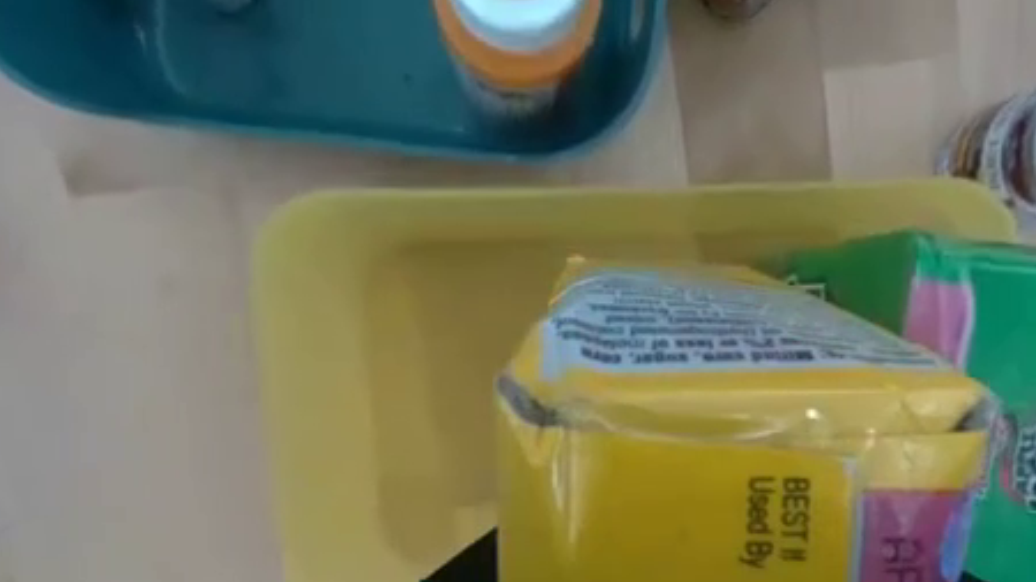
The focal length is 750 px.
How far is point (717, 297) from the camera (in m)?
0.094
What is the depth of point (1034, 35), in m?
0.245
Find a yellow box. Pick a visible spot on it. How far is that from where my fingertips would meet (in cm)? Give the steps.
Where the fingertips would meet: pixel (691, 531), depth ≈ 10.9 cm
Yellow box: pixel (726, 544), depth ≈ 6.1 cm
Ahead = object depth - fingertip depth = 6.1 - 10.9 = -4.8 cm
Right of the fingertips ≈ -0.2 cm
Down from the fingertips ≈ -0.7 cm
Distance = √(ahead² + right² + down²) = √((-4.8)² + (-0.2)² + (-0.7)²) = 4.9 cm
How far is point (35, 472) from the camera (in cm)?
23.4
